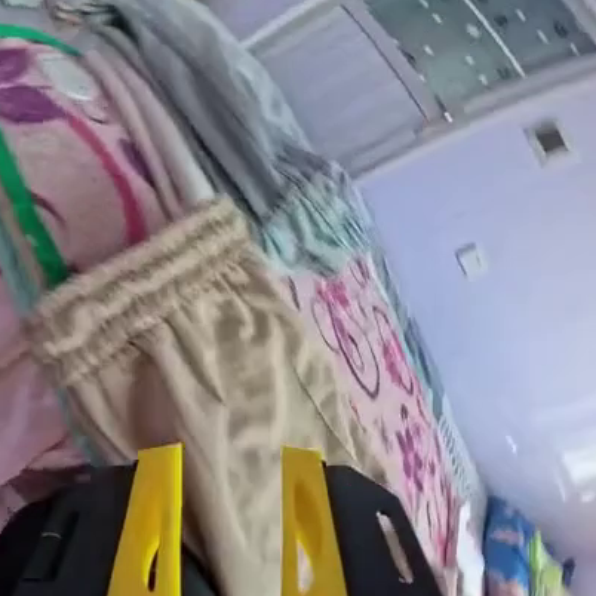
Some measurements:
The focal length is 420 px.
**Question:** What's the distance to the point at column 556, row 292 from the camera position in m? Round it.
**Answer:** Around 1.7 meters

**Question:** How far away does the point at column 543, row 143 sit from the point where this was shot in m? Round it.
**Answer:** Around 1.7 meters

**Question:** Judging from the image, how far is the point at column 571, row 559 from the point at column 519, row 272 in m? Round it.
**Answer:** Around 1.5 meters

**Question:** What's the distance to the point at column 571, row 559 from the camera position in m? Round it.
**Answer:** Around 1.7 meters

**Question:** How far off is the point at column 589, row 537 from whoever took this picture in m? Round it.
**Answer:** Around 1.7 meters

